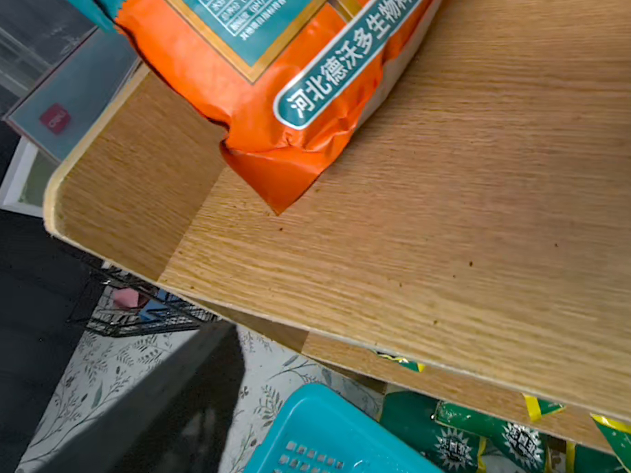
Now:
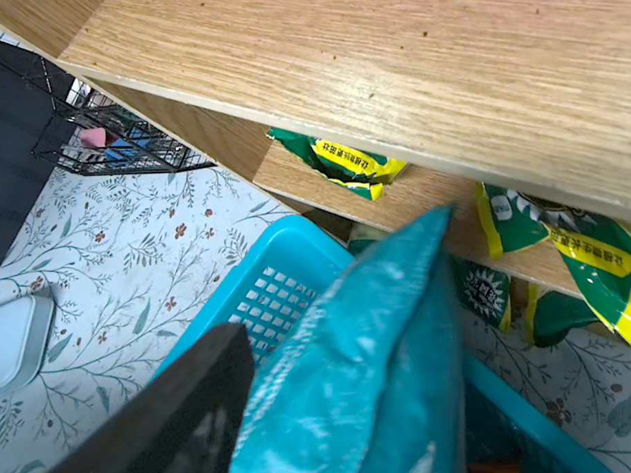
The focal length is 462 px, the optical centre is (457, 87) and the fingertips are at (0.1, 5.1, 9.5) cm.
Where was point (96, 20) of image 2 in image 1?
[187, 243]
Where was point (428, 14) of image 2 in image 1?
[471, 244]
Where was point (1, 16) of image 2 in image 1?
[121, 257]
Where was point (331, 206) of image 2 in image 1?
[376, 374]
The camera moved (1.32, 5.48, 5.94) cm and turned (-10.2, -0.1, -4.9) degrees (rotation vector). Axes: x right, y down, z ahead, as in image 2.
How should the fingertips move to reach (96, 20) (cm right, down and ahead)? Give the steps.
In image 1: (187, 243)
Lens distortion: small, but non-square pixels can throw off triangulation
Estimated depth ~ 23.3 cm
Right of the camera ~ -18.2 cm
Down from the camera ~ -3.1 cm
From the fingertips = (right, down, depth) - fingertips = (-18.2, -3.1, 23.3) - (0.1, 5.1, 9.5) = (-18.3, -8.2, 13.8) cm
Between the fingers? no
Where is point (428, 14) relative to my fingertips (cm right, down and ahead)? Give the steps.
In image 1: (471, 244)
Lens distortion: small, but non-square pixels can throw off triangulation
Estimated depth ~ 16.9 cm
Right of the camera ~ -1.0 cm
Down from the camera ~ -2.5 cm
From the fingertips = (right, down, depth) - fingertips = (-1.0, -2.5, 16.9) - (0.1, 5.1, 9.5) = (-1.1, -7.6, 7.4) cm
Between the fingers? no
